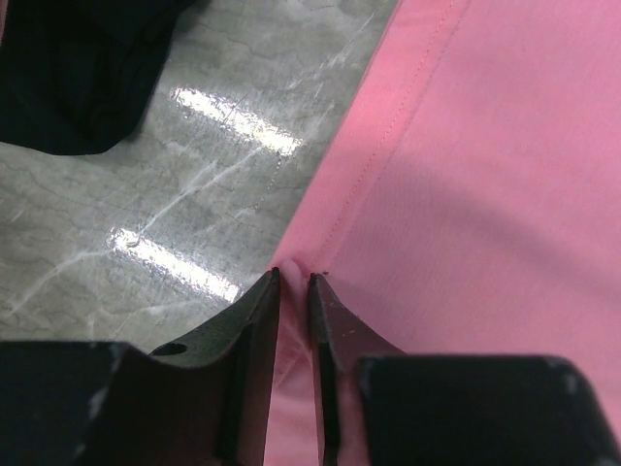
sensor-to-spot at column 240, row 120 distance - 147 mm
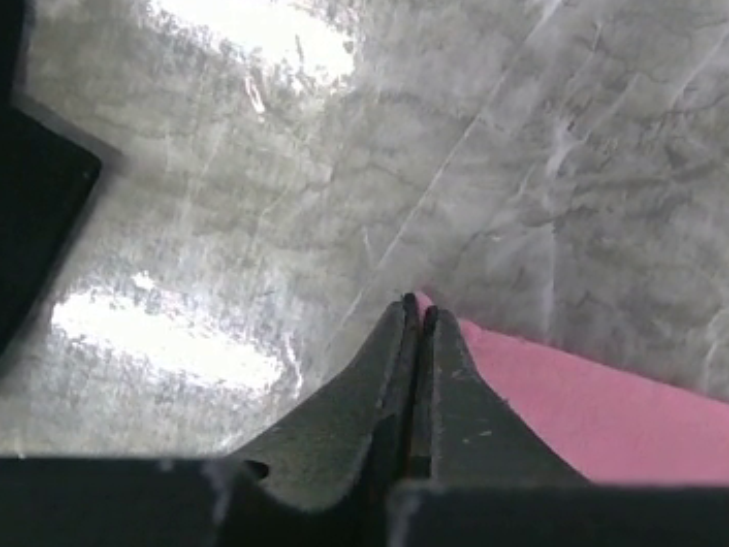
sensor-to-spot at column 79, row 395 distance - 164 mm
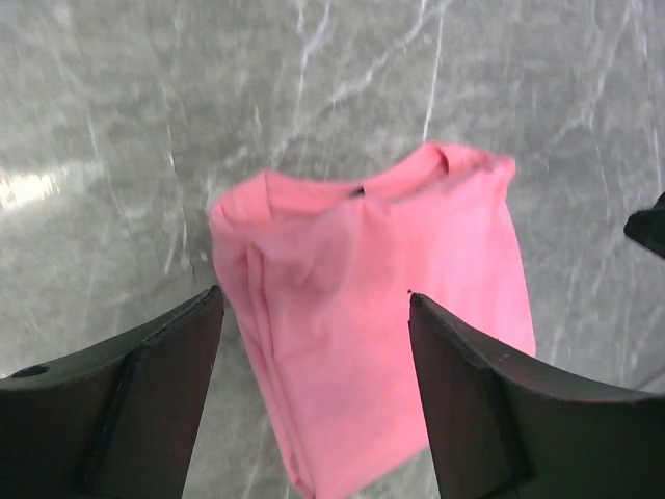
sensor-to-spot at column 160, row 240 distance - 222 mm
